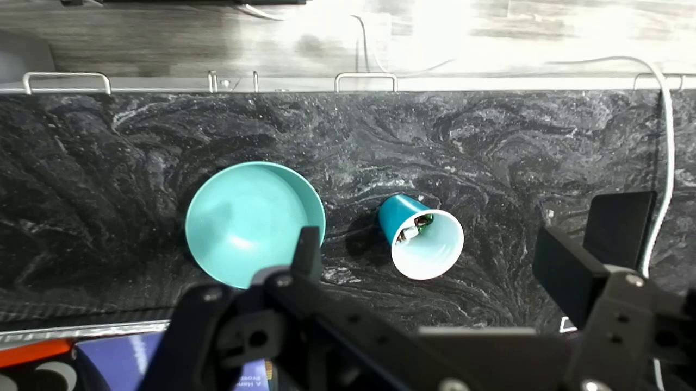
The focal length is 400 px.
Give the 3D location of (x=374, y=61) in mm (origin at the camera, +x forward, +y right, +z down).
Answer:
(1247, 72, -422)

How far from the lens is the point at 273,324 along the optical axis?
11.1cm

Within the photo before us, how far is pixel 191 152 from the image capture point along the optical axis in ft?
1.687

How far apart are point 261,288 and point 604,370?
8.3 centimetres

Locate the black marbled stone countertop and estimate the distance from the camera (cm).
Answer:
[522, 141], 62.6 cm

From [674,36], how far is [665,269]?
3.633ft

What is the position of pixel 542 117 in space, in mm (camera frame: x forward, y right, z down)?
(618, 295, -122)

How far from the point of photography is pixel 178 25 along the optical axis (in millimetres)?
1109

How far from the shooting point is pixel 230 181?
507 millimetres

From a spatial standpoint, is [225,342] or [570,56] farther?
[570,56]

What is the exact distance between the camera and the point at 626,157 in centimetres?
68.4

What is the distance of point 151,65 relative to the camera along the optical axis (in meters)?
1.129

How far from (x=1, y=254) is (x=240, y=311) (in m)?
0.566

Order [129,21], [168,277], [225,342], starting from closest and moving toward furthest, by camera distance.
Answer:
[225,342], [168,277], [129,21]

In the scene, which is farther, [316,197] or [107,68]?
[107,68]

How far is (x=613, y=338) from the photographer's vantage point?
85 millimetres

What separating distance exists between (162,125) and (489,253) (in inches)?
21.28

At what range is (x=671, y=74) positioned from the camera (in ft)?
2.179
